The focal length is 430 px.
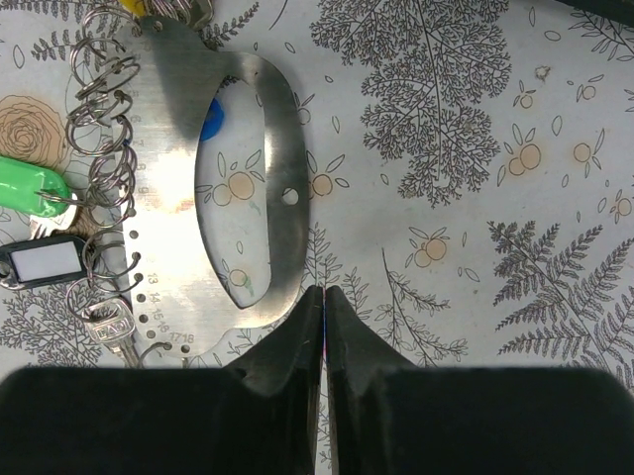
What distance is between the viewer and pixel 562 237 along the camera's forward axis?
199 mm

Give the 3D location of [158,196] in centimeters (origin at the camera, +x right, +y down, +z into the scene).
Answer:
(-7.2, -1.9, 19.7)

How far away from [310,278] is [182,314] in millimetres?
64

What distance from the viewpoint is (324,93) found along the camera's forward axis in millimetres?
190

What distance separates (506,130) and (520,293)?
7.8 cm

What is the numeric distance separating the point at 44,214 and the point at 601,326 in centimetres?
26.9

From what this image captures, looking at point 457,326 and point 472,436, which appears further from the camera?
point 457,326

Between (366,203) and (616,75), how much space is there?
0.13 m

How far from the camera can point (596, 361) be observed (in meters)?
0.21

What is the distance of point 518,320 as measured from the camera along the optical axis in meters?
0.21

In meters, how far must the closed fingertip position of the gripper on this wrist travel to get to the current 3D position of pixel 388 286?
0.06

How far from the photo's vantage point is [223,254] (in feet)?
0.66

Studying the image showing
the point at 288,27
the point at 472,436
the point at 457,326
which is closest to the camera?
the point at 472,436

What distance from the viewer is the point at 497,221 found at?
198mm

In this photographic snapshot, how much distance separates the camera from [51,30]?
0.610ft

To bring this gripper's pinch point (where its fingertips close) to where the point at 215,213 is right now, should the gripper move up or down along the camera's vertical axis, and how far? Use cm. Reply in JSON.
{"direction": "up", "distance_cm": 3.1}

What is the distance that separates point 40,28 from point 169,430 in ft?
0.71

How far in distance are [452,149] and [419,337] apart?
9.1 centimetres

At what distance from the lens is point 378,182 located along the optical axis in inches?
7.70

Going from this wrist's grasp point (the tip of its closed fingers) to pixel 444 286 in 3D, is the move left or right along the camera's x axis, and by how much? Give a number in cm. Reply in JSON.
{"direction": "right", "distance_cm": 5.8}

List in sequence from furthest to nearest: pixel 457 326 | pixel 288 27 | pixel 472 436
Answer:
pixel 457 326 > pixel 288 27 > pixel 472 436

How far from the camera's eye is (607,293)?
0.20m

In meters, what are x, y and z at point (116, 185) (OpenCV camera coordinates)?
(-0.091, -0.024, 0.196)

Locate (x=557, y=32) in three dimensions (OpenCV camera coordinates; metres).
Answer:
(0.105, -0.090, 0.185)

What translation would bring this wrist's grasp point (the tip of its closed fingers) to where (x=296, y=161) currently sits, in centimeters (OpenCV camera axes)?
(-1.1, -5.4, 4.5)

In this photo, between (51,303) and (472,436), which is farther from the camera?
(51,303)
